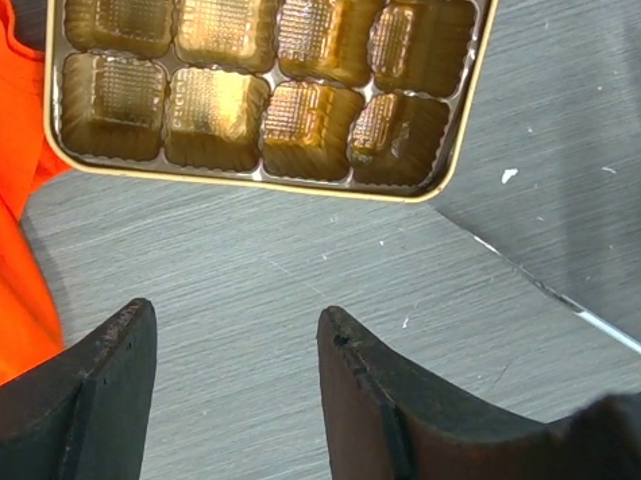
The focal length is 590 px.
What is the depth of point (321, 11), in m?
0.248
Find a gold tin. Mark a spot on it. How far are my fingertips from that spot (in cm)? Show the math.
Where the fingertips would meet: pixel (234, 312), depth ≈ 14.9 cm
Gold tin: pixel (266, 39), depth ≈ 24.8 cm
Ahead = object depth − fingertip depth = 24.8 − 14.9 = 9.9 cm
Right of the fingertips ≈ 1.2 cm
Down from the fingertips ≈ -10.4 cm
Straight-line distance = √(ahead² + right² + down²) = √(9.9² + 1.2² + (-10.4)²) = 14.4 cm
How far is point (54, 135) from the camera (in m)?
0.239
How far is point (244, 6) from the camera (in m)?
0.242
